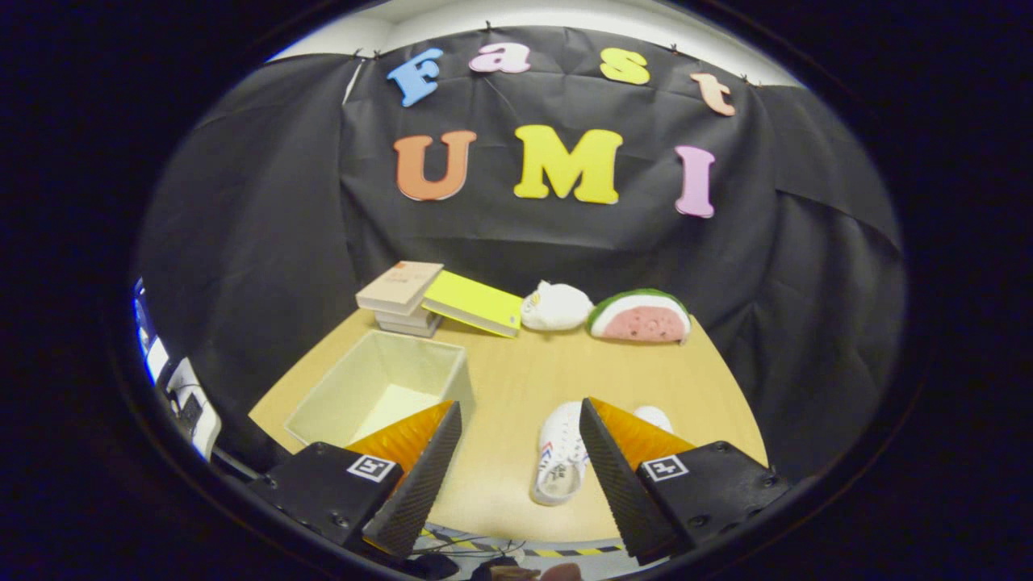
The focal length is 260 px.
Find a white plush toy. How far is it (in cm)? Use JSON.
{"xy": [555, 307], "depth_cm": 66.0}
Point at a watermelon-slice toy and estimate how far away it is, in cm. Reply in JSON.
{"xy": [641, 316], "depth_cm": 62.0}
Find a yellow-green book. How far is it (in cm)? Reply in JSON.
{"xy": [474, 303], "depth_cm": 67.3}
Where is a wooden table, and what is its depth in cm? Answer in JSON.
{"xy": [533, 371], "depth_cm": 55.9}
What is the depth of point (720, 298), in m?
0.872
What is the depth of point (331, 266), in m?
0.861
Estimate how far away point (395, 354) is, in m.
0.409
